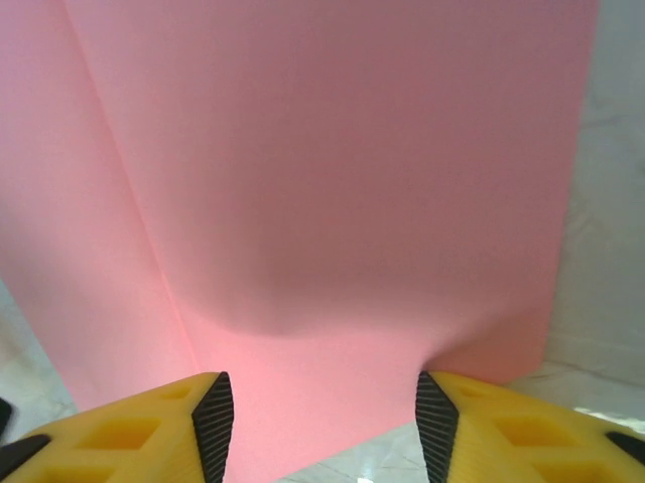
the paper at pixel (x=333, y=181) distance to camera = 7.6 centimetres.
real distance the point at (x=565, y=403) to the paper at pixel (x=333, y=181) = 6.5 centimetres.
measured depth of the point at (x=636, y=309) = 6.5 centimetres.
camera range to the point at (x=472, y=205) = 6.7 centimetres.
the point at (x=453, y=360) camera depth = 8.5 centimetres.
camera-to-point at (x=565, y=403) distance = 7.9 centimetres.
